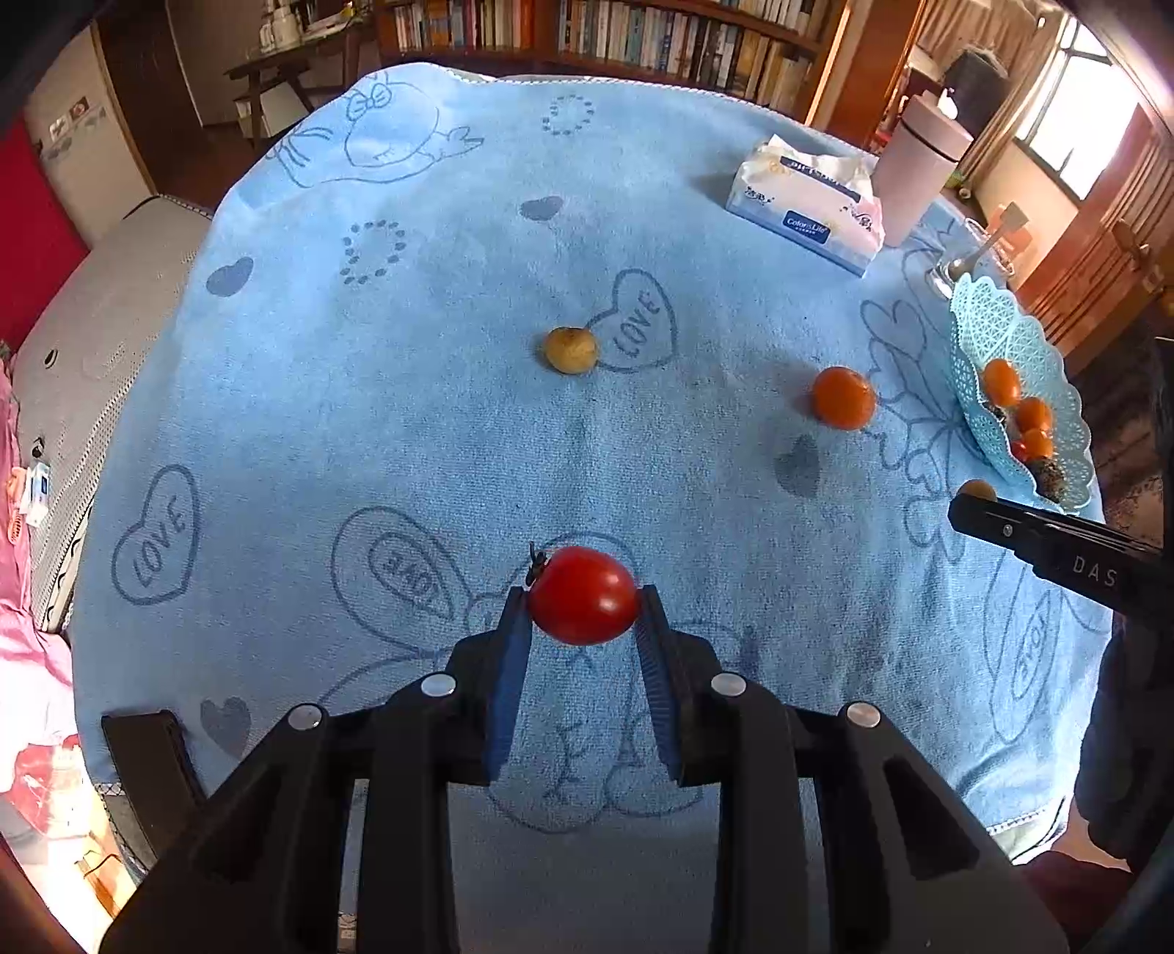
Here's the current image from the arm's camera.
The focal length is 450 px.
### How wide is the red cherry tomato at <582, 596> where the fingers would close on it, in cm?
I'd estimate 2.8 centimetres.

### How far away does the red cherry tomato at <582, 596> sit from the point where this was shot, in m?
Maybe 0.109 metres.

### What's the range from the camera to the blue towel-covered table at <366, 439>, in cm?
Looks like 21.8 centimetres.

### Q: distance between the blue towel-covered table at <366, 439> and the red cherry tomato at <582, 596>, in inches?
My estimate is 6.5 inches.

